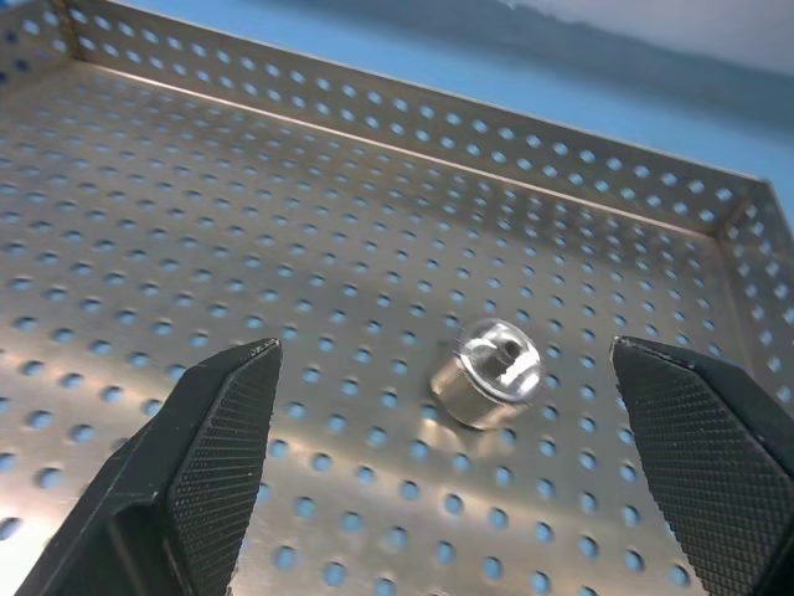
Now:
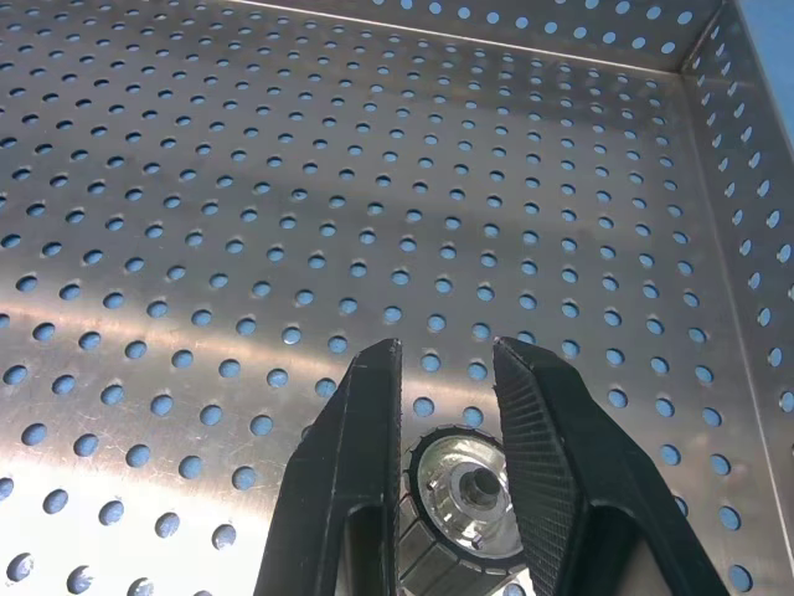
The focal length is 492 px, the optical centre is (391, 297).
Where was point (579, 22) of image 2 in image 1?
[628, 185]
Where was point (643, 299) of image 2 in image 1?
hidden
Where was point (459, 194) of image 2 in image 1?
hidden
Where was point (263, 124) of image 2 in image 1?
[341, 250]
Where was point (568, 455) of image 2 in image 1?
on the gripper
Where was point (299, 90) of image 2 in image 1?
[374, 219]
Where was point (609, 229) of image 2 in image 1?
hidden
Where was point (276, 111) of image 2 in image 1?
[352, 238]
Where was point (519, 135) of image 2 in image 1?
[573, 285]
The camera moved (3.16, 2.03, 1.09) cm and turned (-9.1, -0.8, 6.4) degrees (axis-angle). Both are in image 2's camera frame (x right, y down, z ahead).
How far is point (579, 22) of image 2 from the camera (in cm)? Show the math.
Same point in image 1: (628, 185)
Lens distortion: small
Without the rotation = (628, 185) rotated by (9.1, 0.8, -6.4) degrees = (631, 70)
Parallax in x = 631 - 579 = 52 px
Pixels from centre = 631 - 391 = 240 px
Depth = (focal length × move right - pixels from centre × move ahead) / parallax = (492 × 3.16 - 240 × 1.09) / 52 = (1554.72 - 261.6) / 52 = 1293.12 / 52 = 24.9 cm
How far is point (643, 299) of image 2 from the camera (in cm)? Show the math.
Same point in image 1: hidden, so can't triangulate
Estimated depth ≈ 18.4 cm
